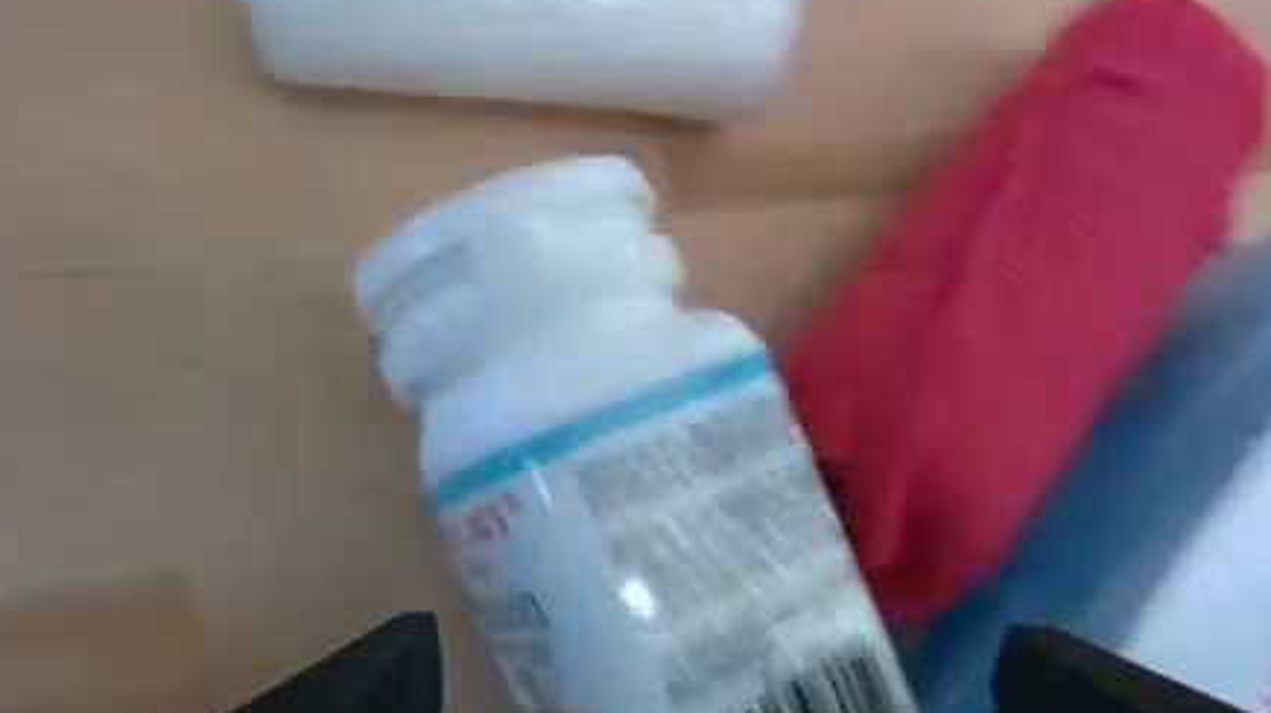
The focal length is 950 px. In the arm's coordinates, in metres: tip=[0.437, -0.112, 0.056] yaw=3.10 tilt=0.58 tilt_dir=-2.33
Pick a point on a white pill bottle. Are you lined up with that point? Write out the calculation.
White pill bottle: at (641, 653)
Going straight down, the gripper lands at: (720, 660)
Offset right in the picture ~ -0.014 m
Offset up in the picture ~ 0.001 m
Picture right, in the arm's axes = (cos(yaw), sin(yaw)) = (cos(3.10), sin(3.10)) = (-0.999, 0.042)
Picture up, in the arm's axes = (-sin(yaw), cos(yaw)) = (-0.042, -0.999)
Move = offset right * picture right + offset up * picture up = -0.014 * (-0.999, 0.042) + 0.001 * (-0.042, -0.999) = (0.014, -0.002) m
Goal = tip + move = (0.437, -0.112) + (0.014, -0.002) = (0.451, -0.114) m
Distance to move = sqrt(0.014**2 + (-0.002)**2) = 0.014 m
Lined up (within 0.02 m)? 0.014 < 0.02, so yes
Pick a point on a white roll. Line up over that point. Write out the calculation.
White roll: at (524, 24)
Going straight down, the gripper lands at: (720, 660)
Offset right in the picture ~ -0.017 m
Offset up in the picture ~ 0.088 m
Picture right, in the arm's axes = (cos(yaw), sin(yaw)) = (cos(3.10), sin(3.10)) = (-0.999, 0.042)
Picture up, in the arm's axes = (-sin(yaw), cos(yaw)) = (-0.042, -0.999)
Move = offset right * picture right + offset up * picture up = -0.017 * (-0.999, 0.042) + 0.088 * (-0.042, -0.999) = (0.013, -0.089) m
Goal = tip + move = (0.437, -0.112) + (0.013, -0.089) = (0.450, -0.201) m
Distance to move = sqrt(0.013**2 + (-0.089)**2) = 0.090 m
Lined up before moving (within 0.02 m)? 0.090 >= 0.02, so no
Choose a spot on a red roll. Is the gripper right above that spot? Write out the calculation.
Red roll: at (1021, 325)
Going straight down, the gripper lands at: (720, 660)
Offset right in the picture ~ 0.047 m
Offset up in the picture ~ 0.044 m
Picture right, in the arm's axes = (cos(yaw), sin(yaw)) = (cos(3.10), sin(3.10)) = (-0.999, 0.042)
Picture up, in the arm's axes = (-sin(yaw), cos(yaw)) = (-0.042, -0.999)
Move = offset right * picture right + offset up * picture up = 0.047 * (-0.999, 0.042) + 0.044 * (-0.042, -0.999) = (-0.049, -0.042) m
Goal = tip + move = (0.437, -0.112) + (-0.049, -0.042) = (0.388, -0.154) m
Distance to move = sqrt((-0.049)**2 + (-0.042)**2) = 0.065 m
Lined up (within 0.02 m)? 0.065 >= 0.02, so no
